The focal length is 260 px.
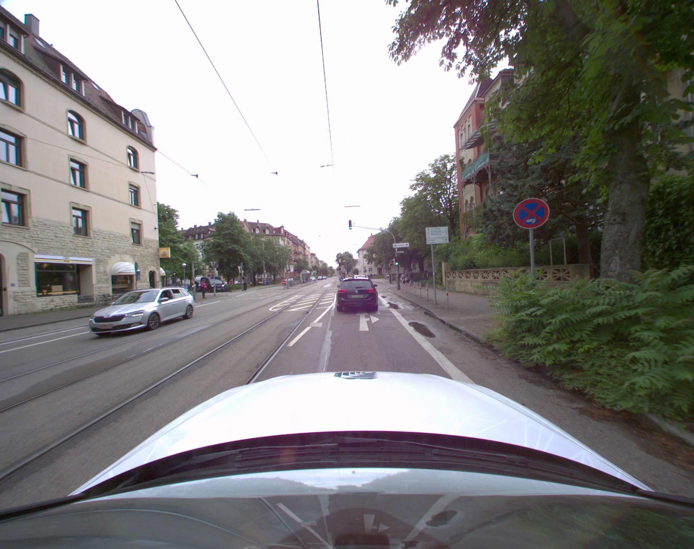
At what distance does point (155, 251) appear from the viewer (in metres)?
26.3

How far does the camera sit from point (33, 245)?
15.8m

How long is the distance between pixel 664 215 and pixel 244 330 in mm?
10478

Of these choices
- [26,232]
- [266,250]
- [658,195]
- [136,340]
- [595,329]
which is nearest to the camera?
[595,329]

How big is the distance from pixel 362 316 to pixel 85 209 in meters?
23.0

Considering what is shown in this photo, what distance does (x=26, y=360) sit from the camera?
5.84 metres

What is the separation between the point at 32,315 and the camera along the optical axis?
49.6 ft

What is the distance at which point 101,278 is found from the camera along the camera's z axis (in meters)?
20.1

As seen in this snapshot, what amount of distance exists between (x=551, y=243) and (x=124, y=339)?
14104 millimetres

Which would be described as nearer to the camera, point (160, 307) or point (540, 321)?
point (540, 321)

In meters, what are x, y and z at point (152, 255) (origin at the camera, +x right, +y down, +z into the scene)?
(-19.81, -1.67, 25.79)

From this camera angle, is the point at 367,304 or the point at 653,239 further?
the point at 367,304

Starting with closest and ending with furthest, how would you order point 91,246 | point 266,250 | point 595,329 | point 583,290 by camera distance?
point 595,329 → point 583,290 → point 91,246 → point 266,250

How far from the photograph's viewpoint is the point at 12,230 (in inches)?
581

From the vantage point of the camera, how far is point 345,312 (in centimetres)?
1049

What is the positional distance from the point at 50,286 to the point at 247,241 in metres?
29.6

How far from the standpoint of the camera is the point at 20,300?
1492 centimetres

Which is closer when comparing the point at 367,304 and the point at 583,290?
the point at 583,290

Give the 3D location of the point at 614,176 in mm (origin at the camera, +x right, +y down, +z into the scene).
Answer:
(3860, -1396, 3820)

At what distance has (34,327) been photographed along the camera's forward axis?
467 inches

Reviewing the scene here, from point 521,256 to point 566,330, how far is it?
10.2m

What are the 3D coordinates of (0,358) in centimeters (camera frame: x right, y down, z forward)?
(-863, 206, 638)

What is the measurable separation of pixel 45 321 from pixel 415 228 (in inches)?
1179
